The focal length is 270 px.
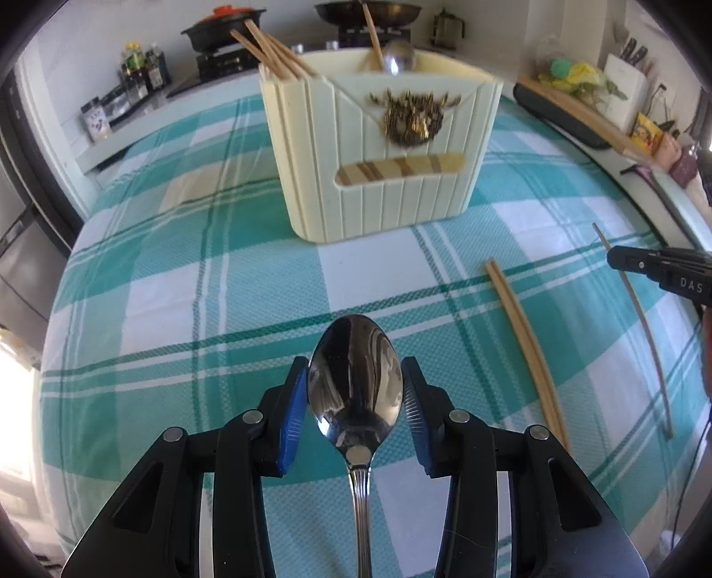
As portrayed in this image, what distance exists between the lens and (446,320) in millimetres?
171

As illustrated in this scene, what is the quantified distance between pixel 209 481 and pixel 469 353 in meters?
0.176

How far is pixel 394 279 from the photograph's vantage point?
18.9 centimetres

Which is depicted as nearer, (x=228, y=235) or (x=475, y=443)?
(x=475, y=443)

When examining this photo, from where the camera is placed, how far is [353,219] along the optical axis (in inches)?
7.58

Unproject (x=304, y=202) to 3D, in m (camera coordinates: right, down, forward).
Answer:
(-0.033, -0.060, 0.173)

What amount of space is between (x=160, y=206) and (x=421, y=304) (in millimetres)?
300

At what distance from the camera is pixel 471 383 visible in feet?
0.487

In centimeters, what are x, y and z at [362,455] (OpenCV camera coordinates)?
(0.3, 5.1, 7.7)

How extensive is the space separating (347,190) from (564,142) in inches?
20.25

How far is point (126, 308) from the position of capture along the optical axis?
0.584 feet

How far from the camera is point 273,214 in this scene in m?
0.227

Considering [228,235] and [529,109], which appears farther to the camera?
[529,109]

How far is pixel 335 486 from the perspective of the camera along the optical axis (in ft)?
0.393

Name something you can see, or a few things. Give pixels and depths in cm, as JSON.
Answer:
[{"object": "holder", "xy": [383, 147], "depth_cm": 14.7}]

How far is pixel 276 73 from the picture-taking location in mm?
149

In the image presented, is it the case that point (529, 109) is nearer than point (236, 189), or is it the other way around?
point (236, 189)

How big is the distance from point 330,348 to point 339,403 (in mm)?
24
